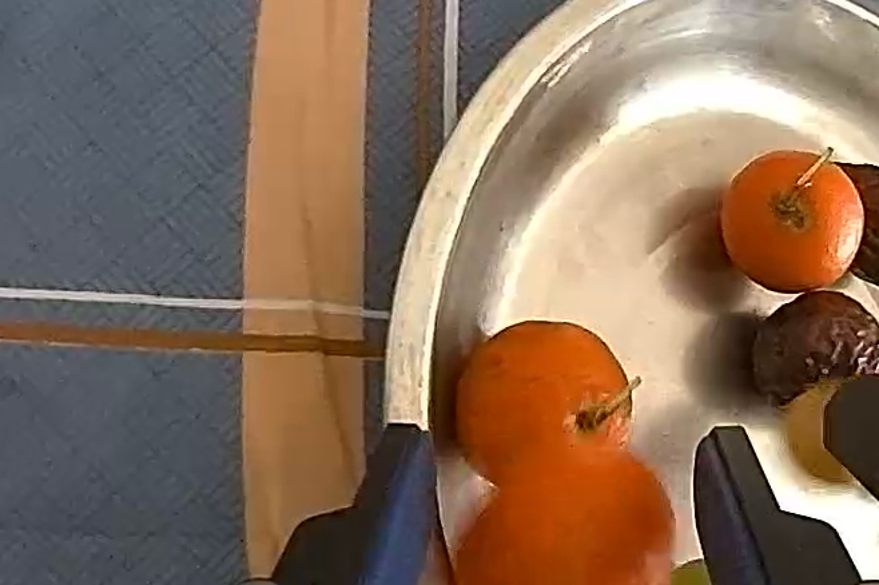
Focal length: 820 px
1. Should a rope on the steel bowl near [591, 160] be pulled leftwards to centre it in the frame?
Yes
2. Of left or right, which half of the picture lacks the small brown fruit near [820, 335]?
Left
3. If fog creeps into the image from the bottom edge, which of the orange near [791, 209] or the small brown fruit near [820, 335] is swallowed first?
The small brown fruit
